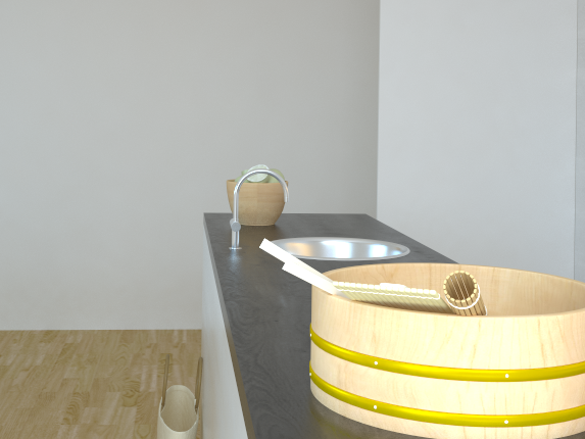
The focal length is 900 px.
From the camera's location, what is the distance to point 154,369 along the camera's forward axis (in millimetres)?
4746

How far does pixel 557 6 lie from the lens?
428 centimetres

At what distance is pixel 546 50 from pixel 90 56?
2.66 m

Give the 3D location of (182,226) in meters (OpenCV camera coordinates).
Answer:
(-0.67, 0.04, 5.54)

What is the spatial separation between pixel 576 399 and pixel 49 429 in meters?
3.13

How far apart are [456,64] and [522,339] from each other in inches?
133

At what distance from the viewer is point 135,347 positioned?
5.16 m

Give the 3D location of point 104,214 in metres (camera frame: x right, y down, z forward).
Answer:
(-1.14, -0.03, 5.48)

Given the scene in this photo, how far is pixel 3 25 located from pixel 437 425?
15.9 ft

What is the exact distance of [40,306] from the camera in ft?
18.0

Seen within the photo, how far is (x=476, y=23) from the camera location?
4247 millimetres

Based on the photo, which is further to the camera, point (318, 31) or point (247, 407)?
point (318, 31)

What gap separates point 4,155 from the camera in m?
5.36

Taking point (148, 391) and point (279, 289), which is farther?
point (148, 391)

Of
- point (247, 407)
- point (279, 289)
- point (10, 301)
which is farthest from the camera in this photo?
point (10, 301)

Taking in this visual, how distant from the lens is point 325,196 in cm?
563

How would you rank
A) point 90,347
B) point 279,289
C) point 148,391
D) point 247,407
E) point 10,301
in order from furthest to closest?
point 10,301
point 90,347
point 148,391
point 279,289
point 247,407

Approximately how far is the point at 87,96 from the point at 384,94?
6.68 feet

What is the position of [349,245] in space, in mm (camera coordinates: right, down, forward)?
(165, 73, 2658)

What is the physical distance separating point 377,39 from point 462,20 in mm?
1360

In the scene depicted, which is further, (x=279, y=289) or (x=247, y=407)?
(x=279, y=289)

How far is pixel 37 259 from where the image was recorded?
17.9 ft

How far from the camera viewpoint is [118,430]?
3.84 meters
